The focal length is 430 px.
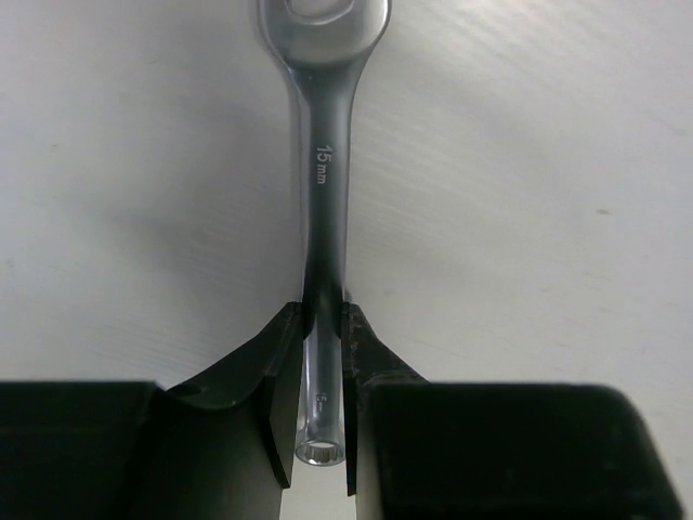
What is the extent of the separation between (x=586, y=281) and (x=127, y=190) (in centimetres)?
15.6

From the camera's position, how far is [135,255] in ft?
0.447

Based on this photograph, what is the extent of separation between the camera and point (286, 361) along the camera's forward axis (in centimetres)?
9.6

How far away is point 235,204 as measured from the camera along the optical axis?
0.128 meters

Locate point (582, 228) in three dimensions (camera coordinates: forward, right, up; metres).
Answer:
(0.139, 0.080, 0.012)

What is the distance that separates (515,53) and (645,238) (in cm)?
8.2

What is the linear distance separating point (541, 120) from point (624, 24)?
28mm

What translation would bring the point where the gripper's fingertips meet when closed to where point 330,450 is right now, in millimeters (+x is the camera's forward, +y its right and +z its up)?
(28, 2, -61)

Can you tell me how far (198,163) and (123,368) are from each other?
9.4 centimetres

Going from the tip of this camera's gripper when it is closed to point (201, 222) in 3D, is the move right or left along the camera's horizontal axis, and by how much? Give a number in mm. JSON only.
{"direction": "left", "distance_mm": 37}

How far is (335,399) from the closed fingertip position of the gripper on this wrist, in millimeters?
39

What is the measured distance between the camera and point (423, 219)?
13.4cm

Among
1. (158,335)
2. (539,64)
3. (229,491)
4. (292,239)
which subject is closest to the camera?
(229,491)

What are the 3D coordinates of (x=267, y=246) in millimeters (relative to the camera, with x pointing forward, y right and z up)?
(137, -23, 6)

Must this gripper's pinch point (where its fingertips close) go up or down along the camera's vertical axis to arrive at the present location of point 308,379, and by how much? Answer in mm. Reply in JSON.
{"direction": "down", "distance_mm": 27}

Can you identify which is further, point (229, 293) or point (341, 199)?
point (229, 293)

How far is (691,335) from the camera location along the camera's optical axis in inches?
6.64

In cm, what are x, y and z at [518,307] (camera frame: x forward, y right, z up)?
(15.6, 6.6, -1.6)

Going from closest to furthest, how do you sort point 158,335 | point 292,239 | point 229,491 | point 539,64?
point 229,491, point 539,64, point 292,239, point 158,335

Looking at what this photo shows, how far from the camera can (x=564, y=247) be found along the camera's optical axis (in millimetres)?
143

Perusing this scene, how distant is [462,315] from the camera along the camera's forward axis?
158 mm

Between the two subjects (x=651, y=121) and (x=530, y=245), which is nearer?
(x=651, y=121)

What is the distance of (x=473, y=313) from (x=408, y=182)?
6.0 centimetres

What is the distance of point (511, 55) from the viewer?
0.108 metres

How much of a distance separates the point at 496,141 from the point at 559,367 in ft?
0.349

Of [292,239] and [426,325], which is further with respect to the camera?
[426,325]

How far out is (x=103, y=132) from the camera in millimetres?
114
